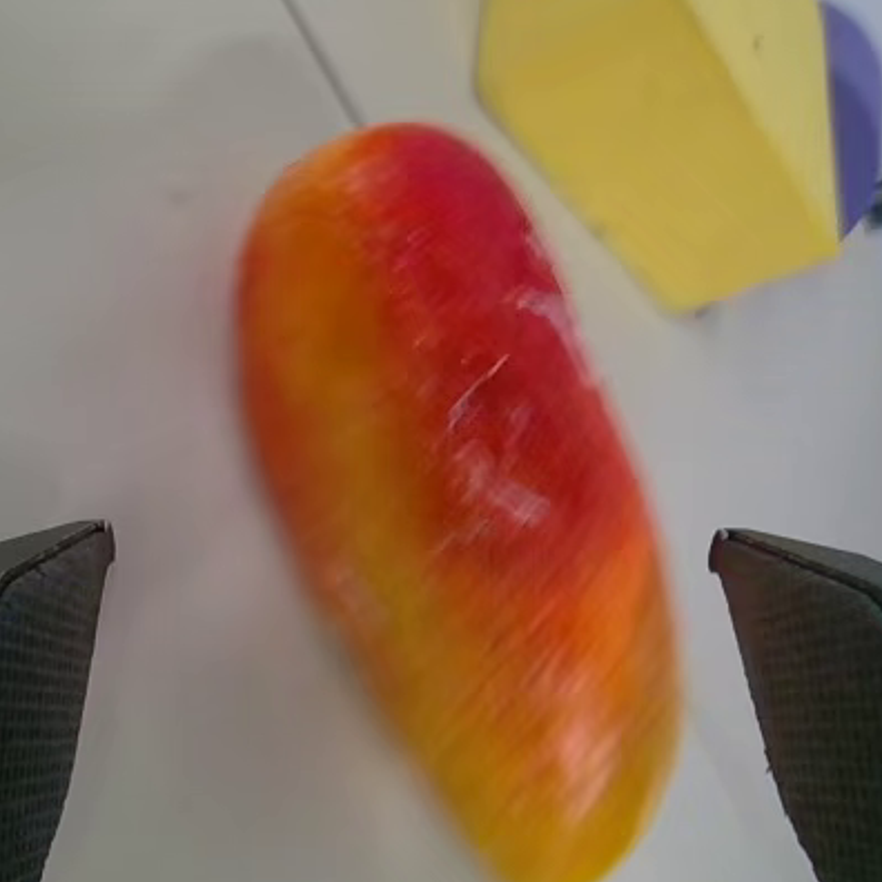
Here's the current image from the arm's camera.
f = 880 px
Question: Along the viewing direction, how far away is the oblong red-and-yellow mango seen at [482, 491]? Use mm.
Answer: 116 mm

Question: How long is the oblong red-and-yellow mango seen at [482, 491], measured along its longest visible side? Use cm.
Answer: 11.4 cm

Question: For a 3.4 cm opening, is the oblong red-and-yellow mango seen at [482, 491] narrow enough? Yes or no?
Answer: no

